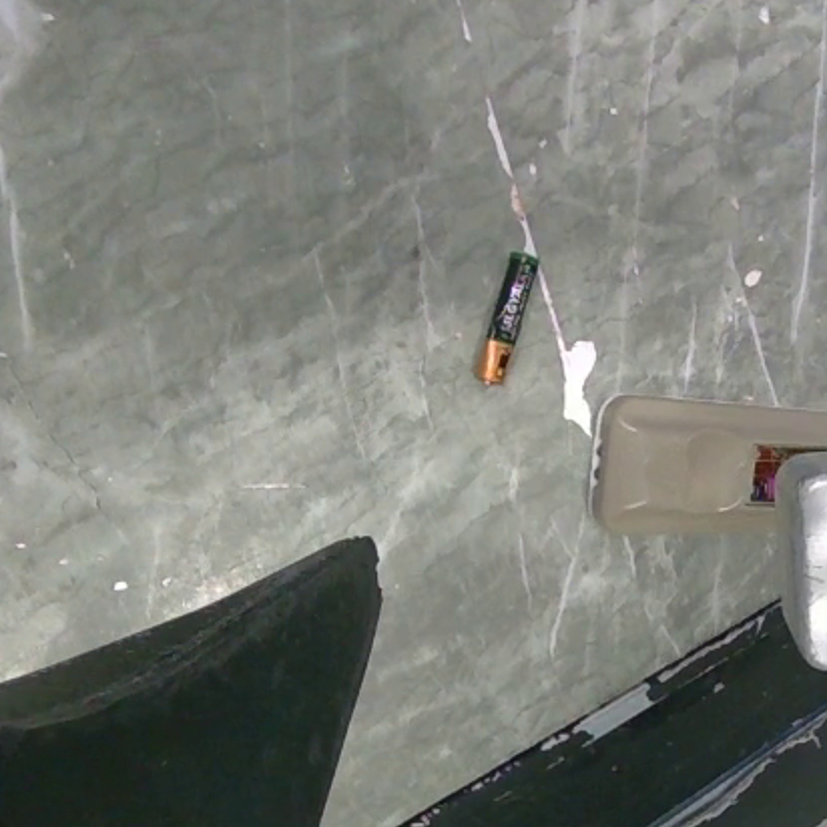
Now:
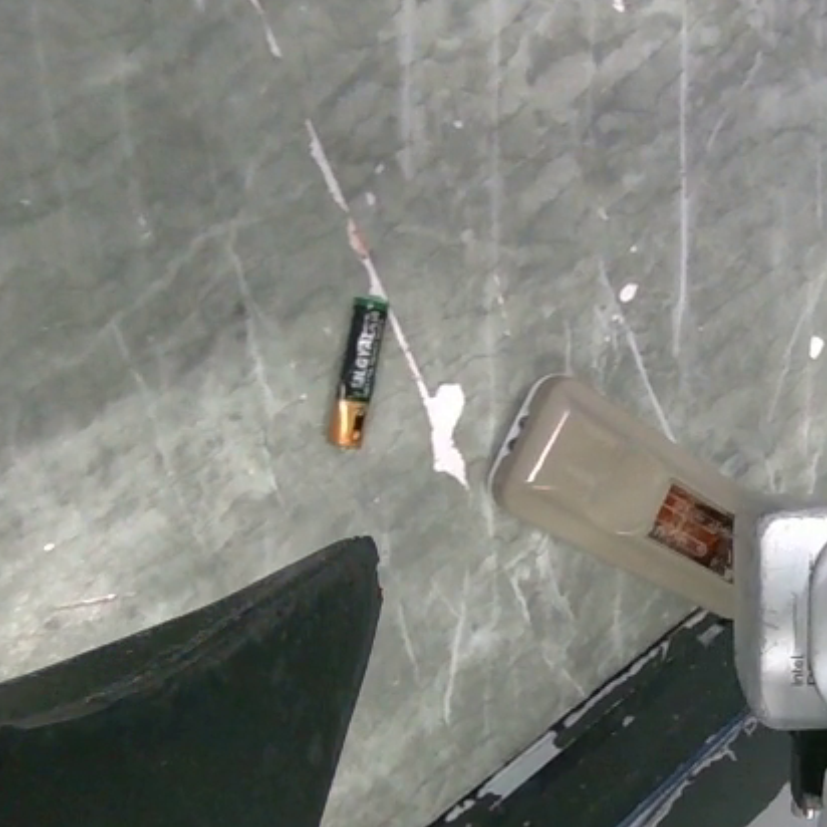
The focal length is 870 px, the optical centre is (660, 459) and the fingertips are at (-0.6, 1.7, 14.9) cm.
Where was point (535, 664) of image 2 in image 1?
[637, 615]
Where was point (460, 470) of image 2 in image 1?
[586, 421]
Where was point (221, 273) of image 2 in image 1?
[404, 220]
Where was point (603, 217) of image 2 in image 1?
[735, 206]
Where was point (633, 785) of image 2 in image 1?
[717, 753]
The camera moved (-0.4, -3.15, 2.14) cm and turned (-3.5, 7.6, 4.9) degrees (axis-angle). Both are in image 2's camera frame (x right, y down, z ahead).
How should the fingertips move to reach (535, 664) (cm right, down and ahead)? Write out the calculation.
Match in image 1: (637, 615)
Lens distortion: small
With the camera's turn undone = (637, 615) rotated by (3.5, -7.6, -4.9) degrees = (533, 568)
Shift in y = 568 - 664 = -96 px
Pixels from centre = 568 - 459 = 109 px
Depth = (focal length * move down - pixels from centre * move ahead) / shift = (870 * (-3.15) - 109 * 2.14) / (-96) = (-2740.5 - 233.26) / (-96) = -2973.76 / (-96) = 31.0 cm
Right of the camera = (x - centre x) * depth / focal length = (535 - 660) * 31.0 / 870 = -4.5 cm
Down from the camera = (y - centre y) * depth / focal length = (664 - 459) * 31.0 / 870 = 7.3 cm
Offset = (right, down, depth) - fingertips = (-4.5, 7.3, 31.0) - (-0.6, 1.7, 14.9) = (-3.9, 5.6, 16.1) cm
Between the fingers? no
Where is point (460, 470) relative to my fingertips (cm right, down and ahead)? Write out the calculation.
Match in image 1: (586, 421)
Lens distortion: small
With the camera's turn undone = (586, 421) rotated by (3.5, -7.6, -4.9) degrees = (462, 378)
Shift in y = 378 - 470 = -92 px
Pixels from centre = 378 - 459 = -81 px
Depth = (focal length * move down - pixels from centre * move ahead) / shift = (870 * (-3.15) - (-81) * 2.14) / (-92) = (-2740.5 - (-173.34)) / (-92) = -2567.16 / (-92) = 27.9 cm
Right of the camera = (x - centre x) * depth / focal length = (460 - 660) * 27.9 / 870 = -6.4 cm
Down from the camera = (y - centre y) * depth / focal length = (470 - 459) * 27.9 / 870 = 0.4 cm
Offset = (right, down, depth) - fingertips = (-6.4, 0.4, 27.9) - (-0.6, 1.7, 14.9) = (-5.8, -1.3, 13.0) cm
Between the fingers? no
